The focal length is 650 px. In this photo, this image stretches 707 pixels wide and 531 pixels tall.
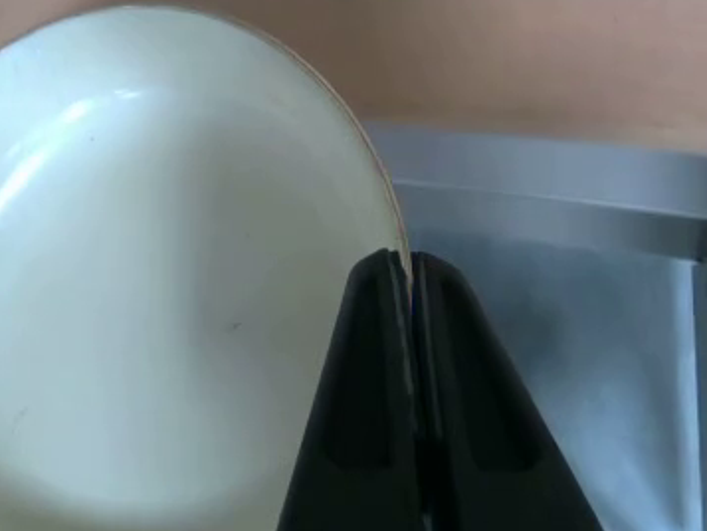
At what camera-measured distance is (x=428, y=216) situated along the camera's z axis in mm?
957

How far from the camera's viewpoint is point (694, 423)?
0.861 metres

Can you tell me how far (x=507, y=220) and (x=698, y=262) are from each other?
24.6 centimetres

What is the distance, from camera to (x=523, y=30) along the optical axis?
0.198 meters

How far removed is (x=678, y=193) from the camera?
51.3cm

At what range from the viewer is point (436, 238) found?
39.00 inches

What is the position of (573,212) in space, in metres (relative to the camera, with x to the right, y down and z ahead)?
(0.288, -0.068, 0.849)

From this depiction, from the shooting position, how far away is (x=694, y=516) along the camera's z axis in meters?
0.846

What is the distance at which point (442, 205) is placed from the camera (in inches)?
37.39

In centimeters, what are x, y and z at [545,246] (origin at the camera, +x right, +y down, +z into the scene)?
(28.0, -2.7, 94.4)

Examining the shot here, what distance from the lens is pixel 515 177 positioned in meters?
0.556

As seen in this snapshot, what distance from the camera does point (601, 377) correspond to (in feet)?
2.961

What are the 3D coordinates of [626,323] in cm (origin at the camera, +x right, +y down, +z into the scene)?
(38.4, 8.3, 90.2)
